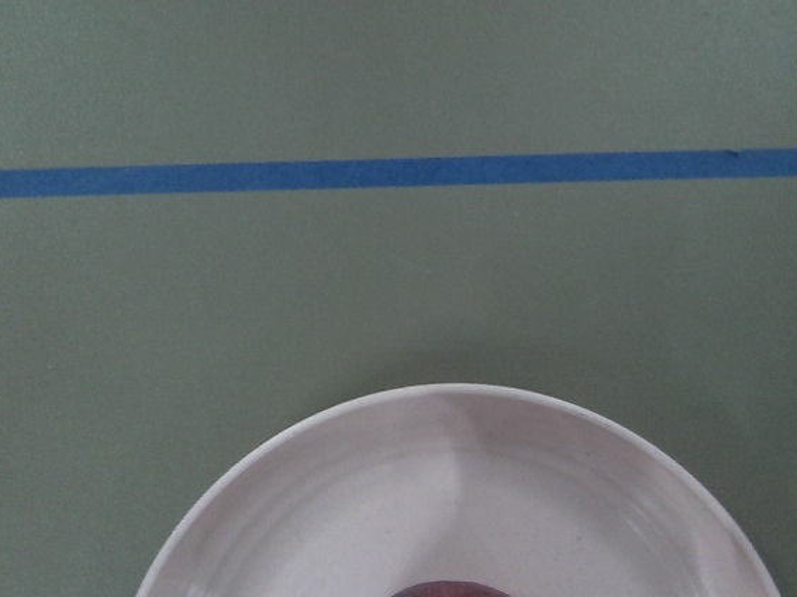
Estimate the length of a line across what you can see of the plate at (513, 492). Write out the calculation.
Real span ≈ 16.3 cm
Edge pixels: (175, 530), (739, 530)
Span in the image = 739 − 175 = 564 px
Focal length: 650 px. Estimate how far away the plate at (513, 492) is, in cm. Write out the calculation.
Depth = focal length × real span ÷ span in the image = 650 × 16.3 ÷ 564 = 18.8 cm
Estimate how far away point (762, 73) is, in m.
0.227
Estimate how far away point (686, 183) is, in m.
0.225
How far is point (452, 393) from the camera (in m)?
0.194
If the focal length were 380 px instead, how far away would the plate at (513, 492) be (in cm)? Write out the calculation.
Depth = focal length × real span ÷ span in the image = 380 × 16.3 ÷ 564 = 11.0 cm
